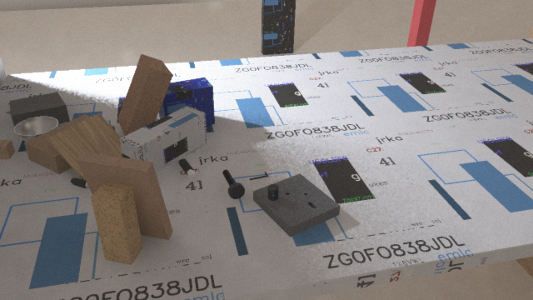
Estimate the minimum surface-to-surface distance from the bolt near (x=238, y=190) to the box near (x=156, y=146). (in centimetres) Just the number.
11.0

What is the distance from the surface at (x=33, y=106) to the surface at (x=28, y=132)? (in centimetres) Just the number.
9.4

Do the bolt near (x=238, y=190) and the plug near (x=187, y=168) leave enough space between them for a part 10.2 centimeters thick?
no

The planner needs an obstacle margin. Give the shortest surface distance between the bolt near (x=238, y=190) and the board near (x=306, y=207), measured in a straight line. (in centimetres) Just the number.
1.6

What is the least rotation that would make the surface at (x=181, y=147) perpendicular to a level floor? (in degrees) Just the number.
0

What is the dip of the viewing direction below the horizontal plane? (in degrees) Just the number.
32

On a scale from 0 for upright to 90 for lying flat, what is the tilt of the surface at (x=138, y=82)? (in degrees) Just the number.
27

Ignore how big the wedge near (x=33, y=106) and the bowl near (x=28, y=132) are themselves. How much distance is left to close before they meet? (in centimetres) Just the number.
1.8

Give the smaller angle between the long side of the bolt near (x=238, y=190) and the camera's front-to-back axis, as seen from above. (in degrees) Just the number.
23

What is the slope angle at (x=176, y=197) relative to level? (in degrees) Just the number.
0

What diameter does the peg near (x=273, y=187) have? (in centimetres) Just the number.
1.8

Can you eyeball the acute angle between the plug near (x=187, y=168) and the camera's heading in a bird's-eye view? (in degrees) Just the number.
30

